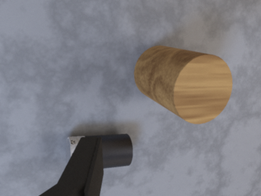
### Say whether the arm needs to shift left or right to align with the battery.
left

### Depth estimate for the battery, please. Measure in meters.
0.245 metres

### Would the gripper still be short of the cylinder after advancing 0.04 metres in the direction it points?
yes

